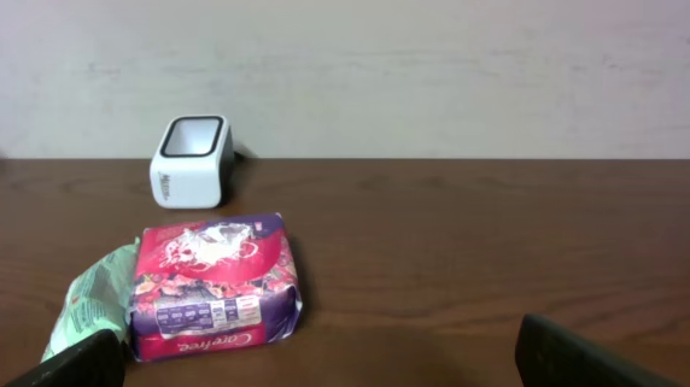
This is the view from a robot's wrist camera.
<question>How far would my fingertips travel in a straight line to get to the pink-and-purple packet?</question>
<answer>approximately 7.9 inches</answer>
